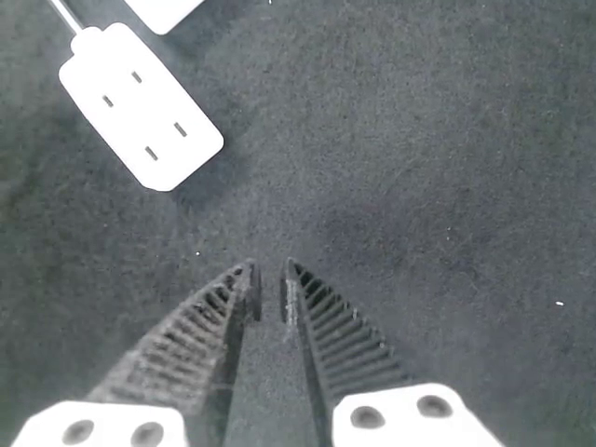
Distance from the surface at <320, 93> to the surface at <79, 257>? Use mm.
about 106 millimetres
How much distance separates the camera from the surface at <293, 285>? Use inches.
about 4.6 inches
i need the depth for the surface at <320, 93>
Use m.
about 0.153 metres
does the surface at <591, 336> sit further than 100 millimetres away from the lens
yes
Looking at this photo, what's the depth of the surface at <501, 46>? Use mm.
about 153 millimetres
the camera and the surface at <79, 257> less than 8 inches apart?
yes
